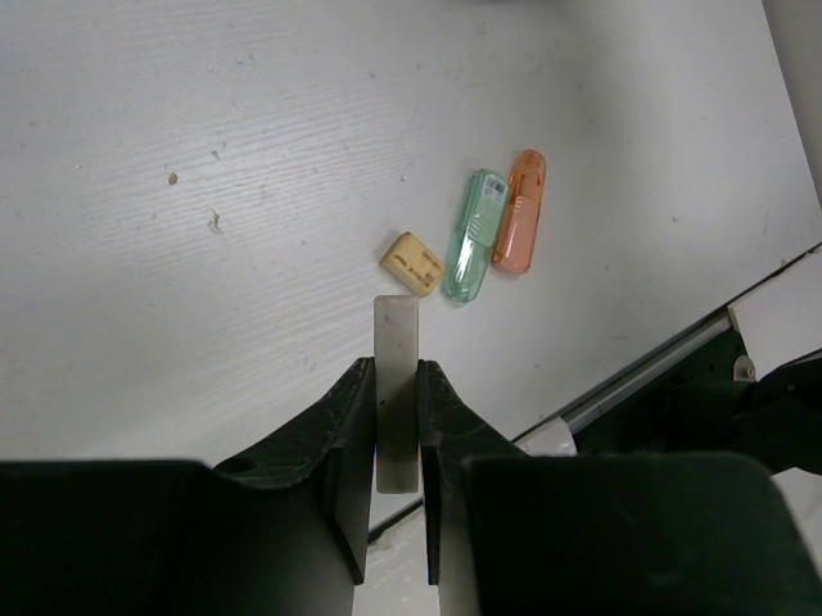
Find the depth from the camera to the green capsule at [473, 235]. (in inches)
I'd say 12.0in.
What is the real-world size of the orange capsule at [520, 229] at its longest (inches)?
Roughly 3.4in.
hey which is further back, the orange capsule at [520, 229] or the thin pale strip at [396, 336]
The farther one is the orange capsule.
